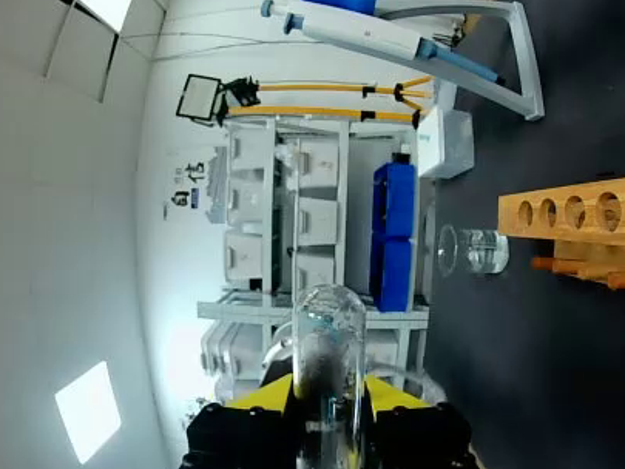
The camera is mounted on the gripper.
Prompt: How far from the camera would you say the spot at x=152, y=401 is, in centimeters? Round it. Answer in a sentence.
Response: Seen from the camera, the spot at x=152, y=401 lies at a depth of 255 centimeters.

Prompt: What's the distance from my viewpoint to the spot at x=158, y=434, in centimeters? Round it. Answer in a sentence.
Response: In this image, the depth of the spot at x=158, y=434 is roughly 253 centimeters.

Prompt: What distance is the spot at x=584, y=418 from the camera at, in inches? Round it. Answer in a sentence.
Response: The spot at x=584, y=418 appears at a camera distance of 7 inches.

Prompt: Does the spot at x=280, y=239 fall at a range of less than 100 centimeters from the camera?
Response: no

